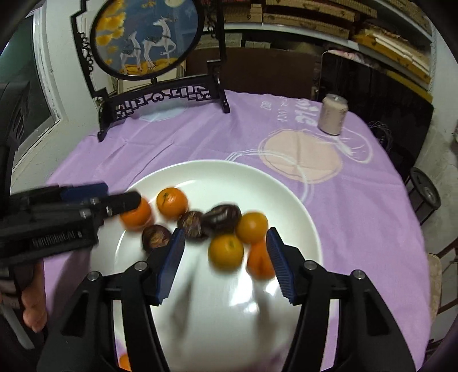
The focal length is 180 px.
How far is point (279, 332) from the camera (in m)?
0.119
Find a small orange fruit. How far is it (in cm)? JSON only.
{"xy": [226, 252], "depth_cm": 15.3}
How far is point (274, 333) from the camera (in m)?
0.119
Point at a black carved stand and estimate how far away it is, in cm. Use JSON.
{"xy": [160, 98], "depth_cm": 43.6}
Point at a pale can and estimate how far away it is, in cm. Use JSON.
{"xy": [333, 117], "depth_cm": 32.3}
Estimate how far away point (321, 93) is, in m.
0.825
